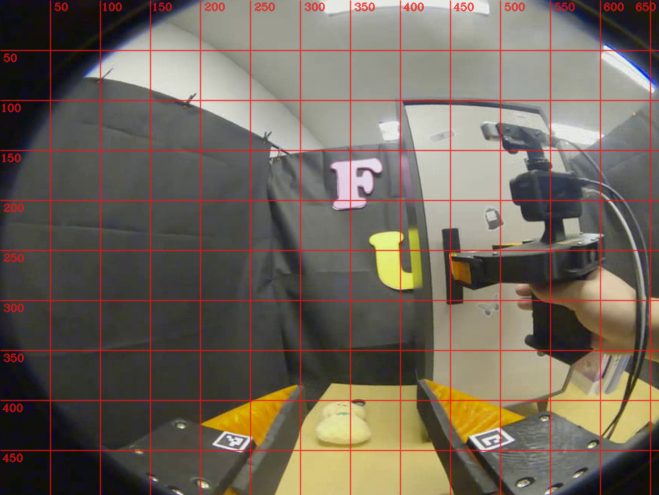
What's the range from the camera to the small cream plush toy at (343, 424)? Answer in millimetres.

538

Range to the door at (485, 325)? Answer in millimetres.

409

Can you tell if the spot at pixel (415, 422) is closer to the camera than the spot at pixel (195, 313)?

Yes.

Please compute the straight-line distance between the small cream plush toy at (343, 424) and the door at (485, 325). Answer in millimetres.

518

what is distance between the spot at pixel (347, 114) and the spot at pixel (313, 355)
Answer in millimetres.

2882

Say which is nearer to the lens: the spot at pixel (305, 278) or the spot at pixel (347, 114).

spot at pixel (305, 278)

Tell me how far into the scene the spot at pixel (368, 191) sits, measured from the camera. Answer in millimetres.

1333

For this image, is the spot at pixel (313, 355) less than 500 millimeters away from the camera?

No.

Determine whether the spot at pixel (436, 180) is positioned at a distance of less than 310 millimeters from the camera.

No.

